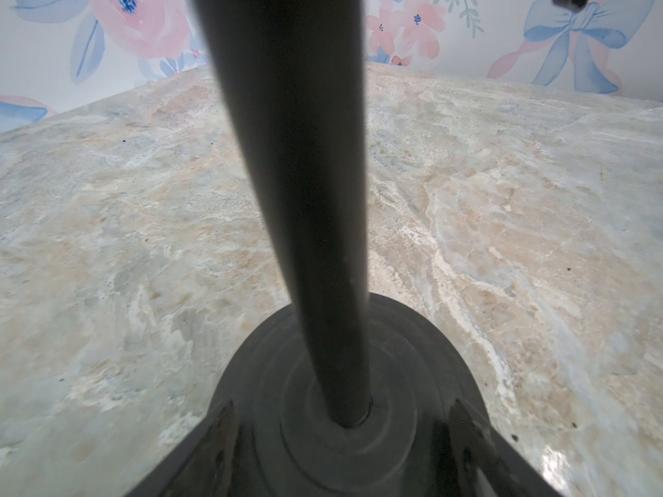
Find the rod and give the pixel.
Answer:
(318, 216)

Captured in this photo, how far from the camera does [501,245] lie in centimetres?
18.5

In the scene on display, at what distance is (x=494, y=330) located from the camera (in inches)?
5.63

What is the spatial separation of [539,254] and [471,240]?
0.044 meters

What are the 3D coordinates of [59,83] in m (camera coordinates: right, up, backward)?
(-0.354, 0.203, -0.385)

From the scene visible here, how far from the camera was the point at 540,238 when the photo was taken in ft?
0.620

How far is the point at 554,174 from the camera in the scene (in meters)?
0.244

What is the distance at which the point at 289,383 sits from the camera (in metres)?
0.097

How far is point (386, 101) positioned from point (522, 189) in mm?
215

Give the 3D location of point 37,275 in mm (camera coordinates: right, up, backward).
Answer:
(-181, -16, -182)

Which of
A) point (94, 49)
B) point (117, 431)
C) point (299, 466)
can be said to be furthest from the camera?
point (94, 49)

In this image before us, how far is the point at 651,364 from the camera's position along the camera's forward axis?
0.417 ft

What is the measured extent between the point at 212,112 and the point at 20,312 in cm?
27.0

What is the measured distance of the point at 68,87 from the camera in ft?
1.290

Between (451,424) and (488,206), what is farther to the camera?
(488,206)

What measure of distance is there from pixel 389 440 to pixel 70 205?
11.05 inches

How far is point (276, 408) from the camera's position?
0.093 meters

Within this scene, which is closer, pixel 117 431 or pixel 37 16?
pixel 117 431
